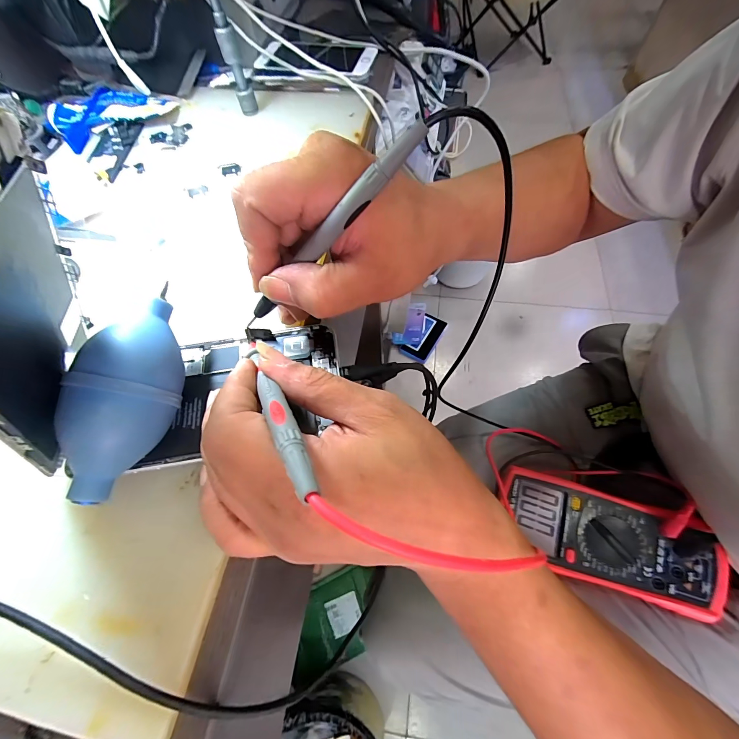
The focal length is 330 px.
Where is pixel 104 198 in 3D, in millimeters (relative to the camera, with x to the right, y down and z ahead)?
(-233, -151, 286)

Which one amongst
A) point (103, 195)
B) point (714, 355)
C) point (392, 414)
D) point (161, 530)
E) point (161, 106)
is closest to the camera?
point (392, 414)

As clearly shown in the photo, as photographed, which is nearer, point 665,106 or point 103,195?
point 665,106

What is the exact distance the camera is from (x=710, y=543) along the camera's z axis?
0.277 m

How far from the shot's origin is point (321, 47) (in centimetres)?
39.2

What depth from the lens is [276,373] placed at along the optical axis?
0.496 ft

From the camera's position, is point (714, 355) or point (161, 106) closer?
point (714, 355)

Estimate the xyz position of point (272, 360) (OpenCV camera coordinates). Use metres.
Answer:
(-0.046, -0.004, 0.154)

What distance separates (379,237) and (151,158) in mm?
298

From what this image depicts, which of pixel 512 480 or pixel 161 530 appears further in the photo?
pixel 512 480

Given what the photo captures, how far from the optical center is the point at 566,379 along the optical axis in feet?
1.413

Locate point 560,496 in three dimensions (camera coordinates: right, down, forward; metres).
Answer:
(0.192, 0.128, 0.326)

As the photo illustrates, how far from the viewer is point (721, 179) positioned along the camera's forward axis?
215 mm

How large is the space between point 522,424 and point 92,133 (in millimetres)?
559

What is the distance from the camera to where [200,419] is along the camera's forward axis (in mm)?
192

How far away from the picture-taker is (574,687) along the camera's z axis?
5.35 inches

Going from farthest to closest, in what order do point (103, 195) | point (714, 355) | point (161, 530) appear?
1. point (103, 195)
2. point (714, 355)
3. point (161, 530)

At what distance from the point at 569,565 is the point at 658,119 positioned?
1.222ft

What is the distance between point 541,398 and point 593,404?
55 millimetres

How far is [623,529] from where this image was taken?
300 mm

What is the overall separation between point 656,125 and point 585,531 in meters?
0.340

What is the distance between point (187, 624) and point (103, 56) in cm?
48.0

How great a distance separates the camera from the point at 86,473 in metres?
0.153
